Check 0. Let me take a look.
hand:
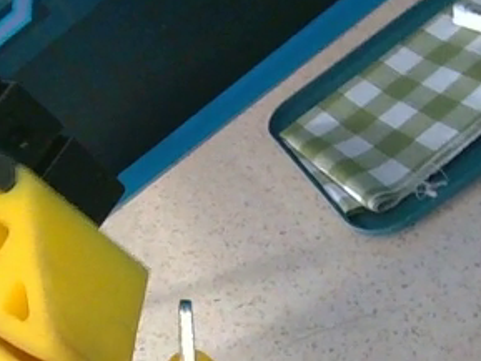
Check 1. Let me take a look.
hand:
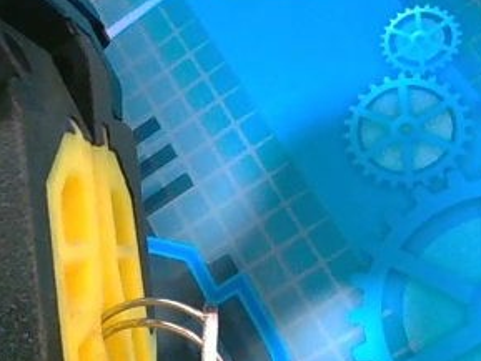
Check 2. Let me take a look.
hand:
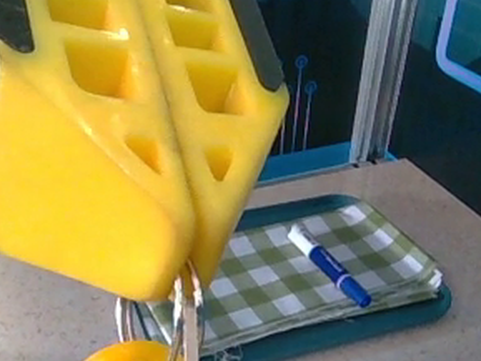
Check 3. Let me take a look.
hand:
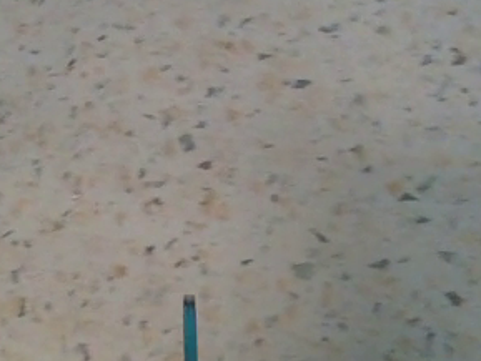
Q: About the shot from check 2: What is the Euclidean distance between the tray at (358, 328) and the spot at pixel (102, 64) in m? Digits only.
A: 0.570
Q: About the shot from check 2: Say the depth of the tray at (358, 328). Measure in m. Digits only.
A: 0.627
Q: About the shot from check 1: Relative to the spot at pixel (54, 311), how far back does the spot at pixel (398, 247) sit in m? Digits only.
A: 0.585
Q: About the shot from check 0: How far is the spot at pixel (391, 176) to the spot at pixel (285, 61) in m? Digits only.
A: 0.279
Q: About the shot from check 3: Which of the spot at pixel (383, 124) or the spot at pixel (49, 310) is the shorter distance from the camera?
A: spot at pixel (383, 124)
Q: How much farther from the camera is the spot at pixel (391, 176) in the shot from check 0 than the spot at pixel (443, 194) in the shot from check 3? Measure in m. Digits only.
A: 0.403
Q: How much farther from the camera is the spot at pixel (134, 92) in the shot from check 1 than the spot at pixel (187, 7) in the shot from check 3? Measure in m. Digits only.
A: 0.645
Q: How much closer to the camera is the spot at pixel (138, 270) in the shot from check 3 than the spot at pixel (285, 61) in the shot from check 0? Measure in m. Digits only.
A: 0.617
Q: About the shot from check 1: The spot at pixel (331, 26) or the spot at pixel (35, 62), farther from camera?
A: spot at pixel (331, 26)
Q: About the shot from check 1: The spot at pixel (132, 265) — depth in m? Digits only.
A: 0.115
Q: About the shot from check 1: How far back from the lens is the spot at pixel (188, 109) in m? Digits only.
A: 0.775
